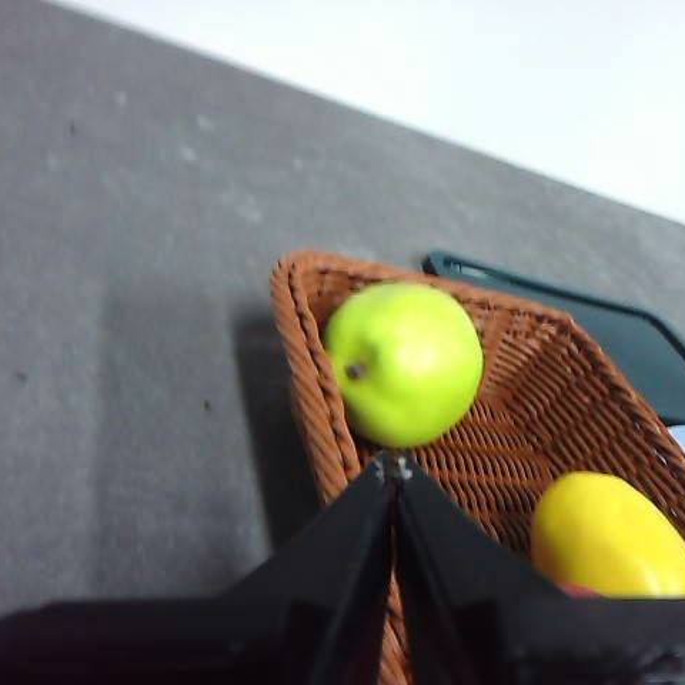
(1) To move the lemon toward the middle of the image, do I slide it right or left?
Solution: Left.
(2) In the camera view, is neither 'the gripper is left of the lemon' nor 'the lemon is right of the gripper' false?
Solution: Yes.
